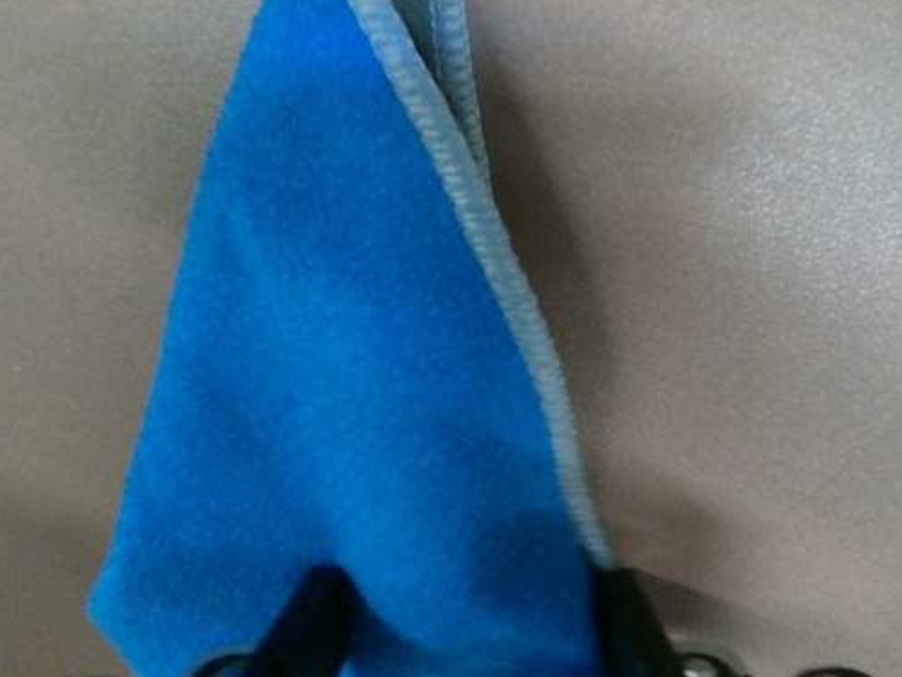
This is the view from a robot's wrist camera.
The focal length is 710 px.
What left-right and up-down translation of the end effector aligns it with the cloth at x=352, y=353, leaving depth alone? Report lengths in inches.
=> left: 0.8, then up: 2.4
